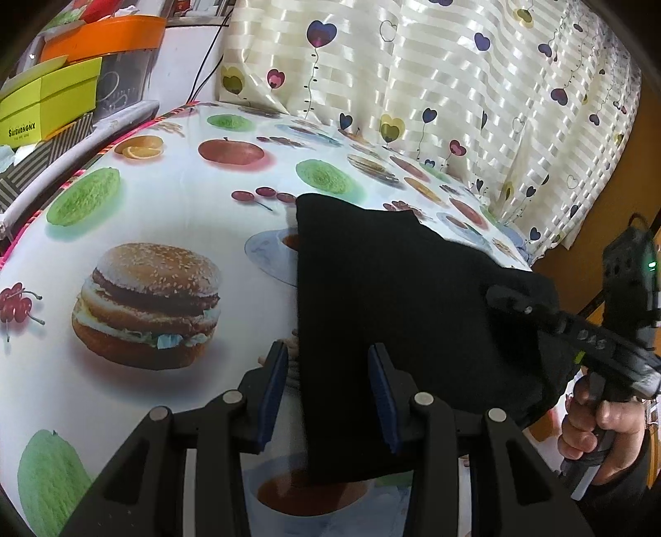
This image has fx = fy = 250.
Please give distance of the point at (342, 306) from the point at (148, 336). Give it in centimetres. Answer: roughly 11.2 centimetres
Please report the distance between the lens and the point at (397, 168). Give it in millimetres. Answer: About 441 millimetres.
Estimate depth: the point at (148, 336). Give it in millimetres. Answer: Roughly 105 millimetres from the viewpoint.
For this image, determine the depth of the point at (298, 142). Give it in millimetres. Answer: 347 millimetres.
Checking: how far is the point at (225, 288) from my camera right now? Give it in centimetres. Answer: About 14.1 centimetres from the camera.
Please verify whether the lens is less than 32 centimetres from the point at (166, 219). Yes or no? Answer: yes
